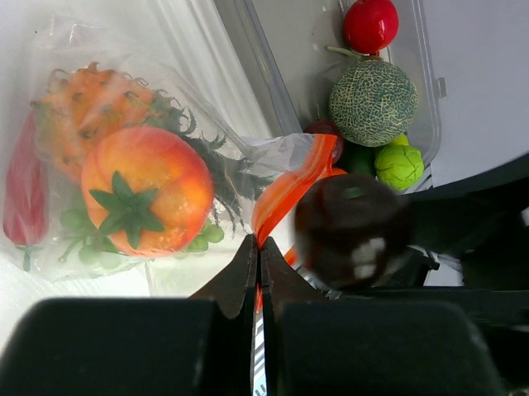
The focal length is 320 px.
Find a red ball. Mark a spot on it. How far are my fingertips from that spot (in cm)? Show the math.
Where the fingertips would meet: pixel (261, 242), depth ~ 14.9 cm
Red ball: pixel (372, 20), depth ~ 45.0 cm
Forward = object depth - fingertip depth = 45.0 - 14.9 = 30.1 cm
Right of the fingertips ~ 15.2 cm
Down from the fingertips ~ -27.5 cm
Distance = sqrt(forward**2 + right**2 + down**2) = sqrt(30.1**2 + 15.2**2 + (-27.5)**2) = 43.5 cm
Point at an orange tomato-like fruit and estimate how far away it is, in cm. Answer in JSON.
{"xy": [151, 169], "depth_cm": 22.4}
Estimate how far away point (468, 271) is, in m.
0.196
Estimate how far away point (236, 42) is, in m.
0.392
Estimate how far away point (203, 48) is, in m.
0.367
